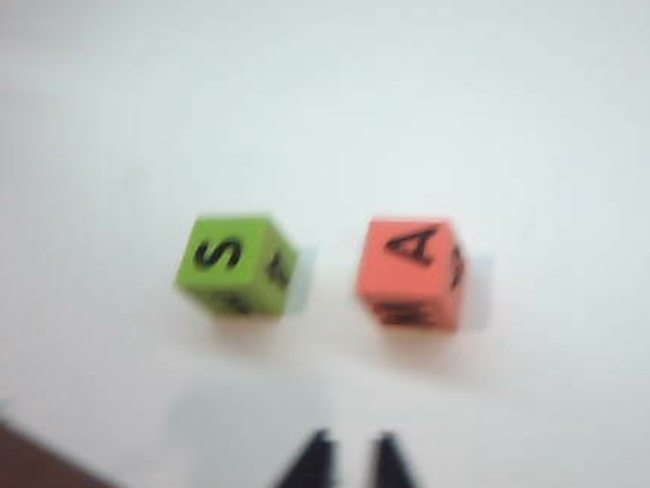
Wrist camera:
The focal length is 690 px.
[request] Does the green letter block near (237, 263) appear on the left or right relative to the tool tip?
[reply] left
[request] How much more forward travel do the fingers need to be level with the green letter block near (237, 263)? No need to be exact.
[reply] 0.26 m
[request] Estimate the camera's range to the orange block near (410, 271). No need to be exact.
[reply] 0.38 m
